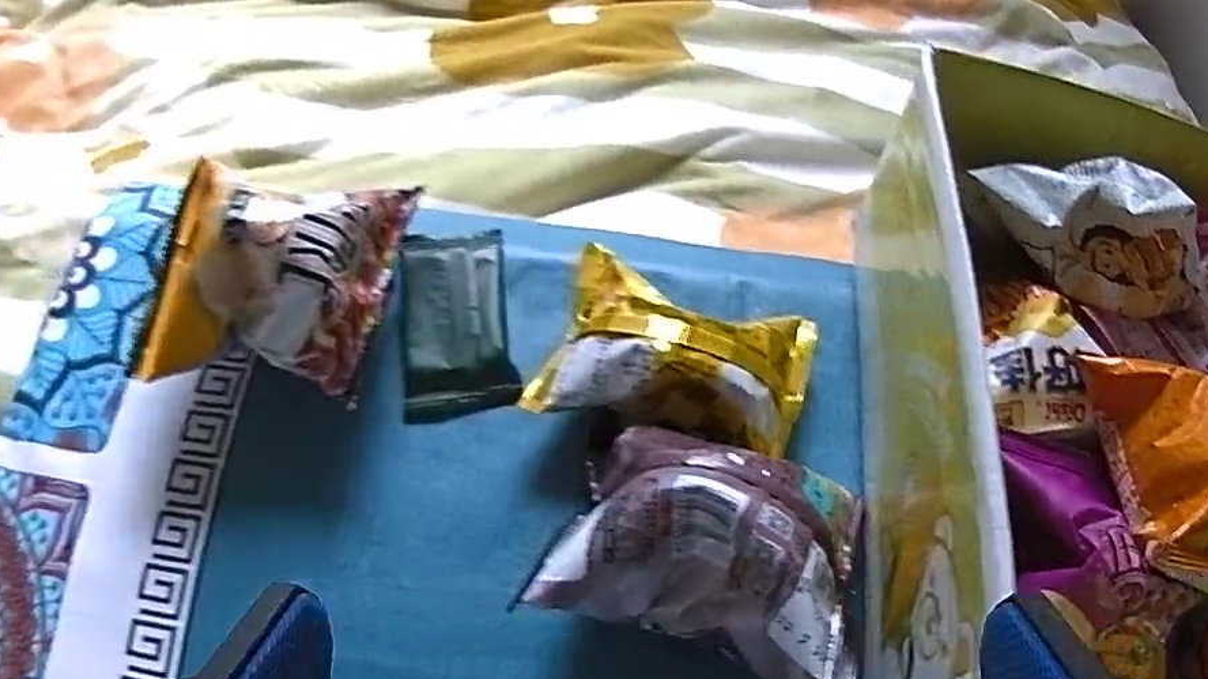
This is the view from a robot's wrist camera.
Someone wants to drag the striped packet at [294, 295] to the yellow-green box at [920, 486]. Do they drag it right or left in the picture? right
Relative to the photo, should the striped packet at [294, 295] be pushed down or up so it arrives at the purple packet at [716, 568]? down
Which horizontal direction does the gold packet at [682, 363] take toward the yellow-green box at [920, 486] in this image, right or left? right
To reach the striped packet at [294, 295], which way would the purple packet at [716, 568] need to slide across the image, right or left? left
